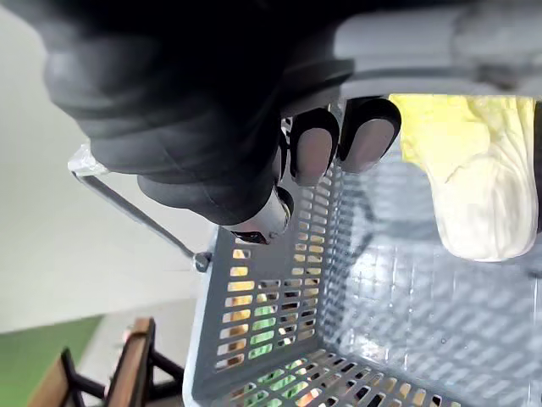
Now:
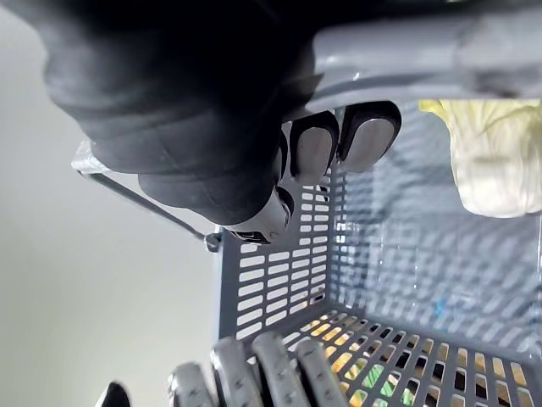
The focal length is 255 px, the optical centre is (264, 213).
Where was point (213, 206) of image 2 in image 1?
on the gripper
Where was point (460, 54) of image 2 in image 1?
on the gripper
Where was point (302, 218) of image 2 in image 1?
hidden
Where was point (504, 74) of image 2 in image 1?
on the gripper
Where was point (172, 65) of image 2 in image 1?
on the gripper
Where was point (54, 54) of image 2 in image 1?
on the gripper
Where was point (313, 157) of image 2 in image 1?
on the gripper
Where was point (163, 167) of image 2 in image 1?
on the gripper
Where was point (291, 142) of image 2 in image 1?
on the gripper
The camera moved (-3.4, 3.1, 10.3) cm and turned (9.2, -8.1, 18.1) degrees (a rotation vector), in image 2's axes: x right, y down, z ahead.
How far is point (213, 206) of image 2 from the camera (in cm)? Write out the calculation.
Same point in image 1: it moves with the camera, so can't triangulate
Estimated depth ≈ 8.2 cm
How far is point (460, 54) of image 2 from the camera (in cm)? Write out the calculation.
Same point in image 1: it moves with the camera, so can't triangulate
Estimated depth ≈ 5.0 cm
